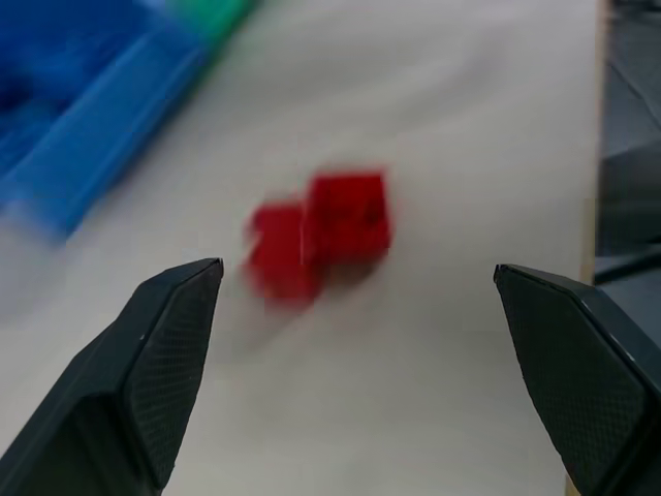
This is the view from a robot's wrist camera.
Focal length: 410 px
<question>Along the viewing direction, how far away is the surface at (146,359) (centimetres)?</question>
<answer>About 6.2 centimetres</answer>
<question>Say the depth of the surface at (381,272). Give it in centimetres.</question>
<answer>About 17.5 centimetres</answer>
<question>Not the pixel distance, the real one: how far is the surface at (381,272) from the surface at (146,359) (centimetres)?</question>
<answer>About 12.4 centimetres</answer>
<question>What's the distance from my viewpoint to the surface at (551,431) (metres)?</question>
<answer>About 0.075 metres</answer>
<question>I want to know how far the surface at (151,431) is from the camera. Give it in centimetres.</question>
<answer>About 6.3 centimetres</answer>
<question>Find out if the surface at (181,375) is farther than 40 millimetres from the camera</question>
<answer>Yes</answer>
